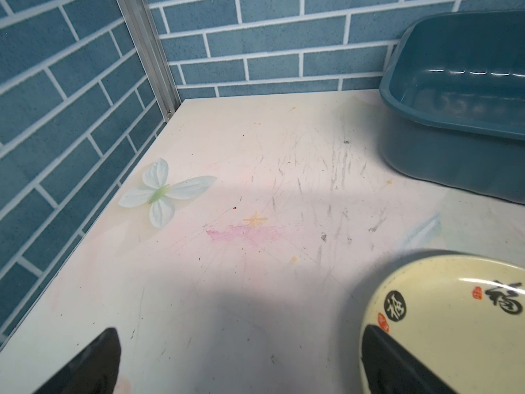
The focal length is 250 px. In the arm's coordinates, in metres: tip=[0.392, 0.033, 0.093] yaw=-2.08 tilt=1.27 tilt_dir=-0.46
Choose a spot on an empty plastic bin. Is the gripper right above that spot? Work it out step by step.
Empty plastic bin: pixel (505, 108)
Spot straight below the gripper: (262, 375)
Gap right in the picture: about 0.287 m
Gap up in the picture: about 0.220 m
Picture right, in the arm's axes = (cos(yaw), sin(yaw)) = (cos(-2.08), sin(-2.08)) = (-0.487, -0.873)
Picture up, in the arm's axes = (-sin(yaw), cos(yaw)) = (0.873, -0.487)
Move = gap right * picture right + gap up * picture up = 0.287 * (-0.487, -0.873) + 0.220 * (0.873, -0.487) = (0.052, -0.358) m
New position = tip + move = (0.392, 0.033) + (0.052, -0.358) = (0.444, -0.325) m
Distance to move = sqrt(0.052^2 + (-0.358)^2) = 0.362 m
Lined up (within 0.02 m)? 0.362 >= 0.02, so no
